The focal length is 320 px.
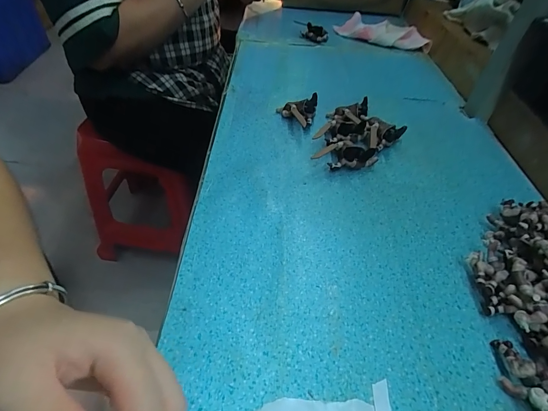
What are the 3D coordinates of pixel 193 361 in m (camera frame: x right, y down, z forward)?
(-0.061, 0.118, 0.244)

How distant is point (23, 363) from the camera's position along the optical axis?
0.147 m

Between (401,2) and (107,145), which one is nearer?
(107,145)

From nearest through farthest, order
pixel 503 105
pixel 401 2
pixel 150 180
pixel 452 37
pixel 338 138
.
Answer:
pixel 338 138 < pixel 503 105 < pixel 452 37 < pixel 401 2 < pixel 150 180

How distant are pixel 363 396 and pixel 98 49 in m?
0.570

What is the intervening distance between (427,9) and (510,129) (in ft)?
1.638

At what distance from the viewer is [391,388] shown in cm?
24.1

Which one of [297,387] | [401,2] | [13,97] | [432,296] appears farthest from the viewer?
[13,97]

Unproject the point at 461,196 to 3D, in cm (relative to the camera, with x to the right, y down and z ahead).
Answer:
(22.6, -1.1, 38.9)

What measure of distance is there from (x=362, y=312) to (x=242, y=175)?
200 millimetres

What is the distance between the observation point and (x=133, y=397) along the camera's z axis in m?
0.153

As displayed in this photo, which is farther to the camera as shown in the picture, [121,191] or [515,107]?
[121,191]

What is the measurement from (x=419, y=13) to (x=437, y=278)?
768 mm

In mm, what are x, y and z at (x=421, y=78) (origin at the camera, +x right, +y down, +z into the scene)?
(273, -235, 597)

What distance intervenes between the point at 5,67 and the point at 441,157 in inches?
80.60

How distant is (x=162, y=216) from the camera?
4.241 ft

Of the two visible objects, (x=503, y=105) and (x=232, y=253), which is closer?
(x=232, y=253)

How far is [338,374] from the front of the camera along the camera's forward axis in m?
0.246

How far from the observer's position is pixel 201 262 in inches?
11.97

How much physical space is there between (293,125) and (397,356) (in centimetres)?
32.0

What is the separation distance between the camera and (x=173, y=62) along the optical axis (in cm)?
65.2

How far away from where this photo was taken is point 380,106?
0.579 metres

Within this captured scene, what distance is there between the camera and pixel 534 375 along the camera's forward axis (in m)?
0.235
